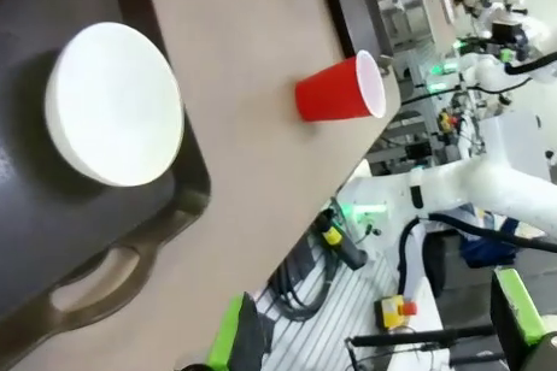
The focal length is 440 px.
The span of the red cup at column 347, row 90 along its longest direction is 13.4 cm.
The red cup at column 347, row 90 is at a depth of 59.5 cm.
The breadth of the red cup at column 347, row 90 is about 7.7 cm.
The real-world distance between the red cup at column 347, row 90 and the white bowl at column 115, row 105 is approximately 34.6 cm.
